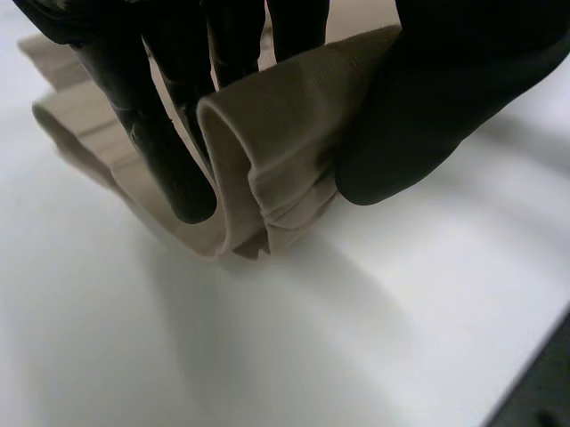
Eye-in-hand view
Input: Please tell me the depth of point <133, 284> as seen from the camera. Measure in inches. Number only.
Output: 12.8
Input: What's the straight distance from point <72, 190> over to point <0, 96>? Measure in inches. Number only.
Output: 7.4
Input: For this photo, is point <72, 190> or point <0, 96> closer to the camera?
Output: point <72, 190>
